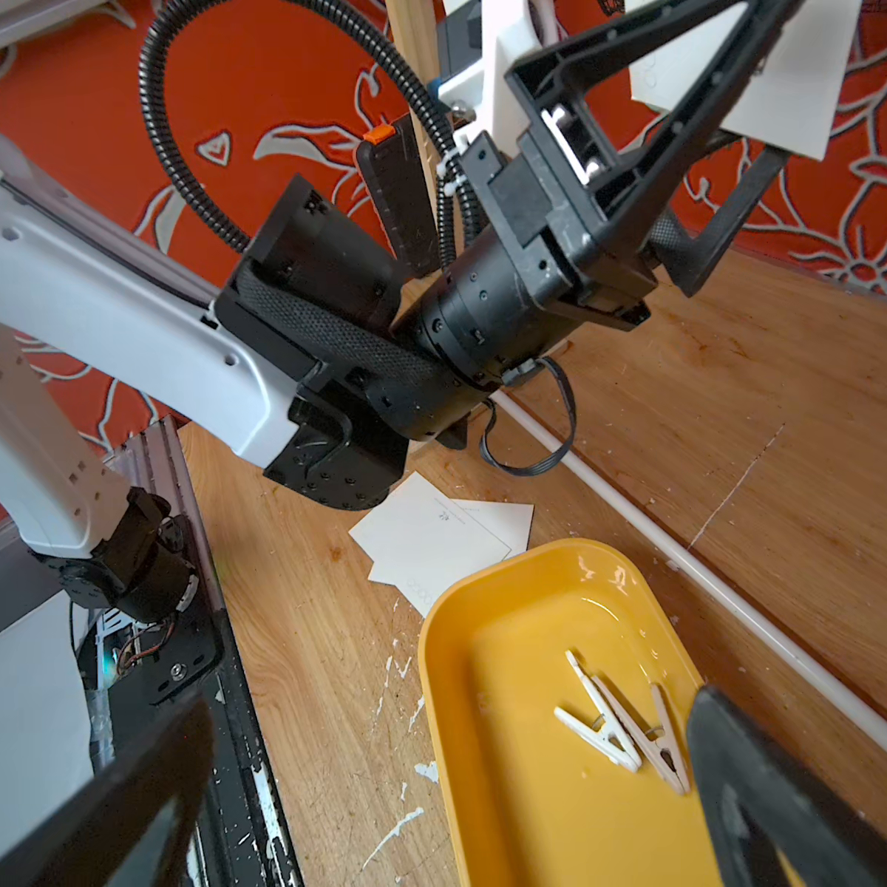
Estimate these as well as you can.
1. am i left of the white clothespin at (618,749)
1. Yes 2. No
1.
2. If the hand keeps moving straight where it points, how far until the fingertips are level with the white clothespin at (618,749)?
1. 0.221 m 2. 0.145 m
2.
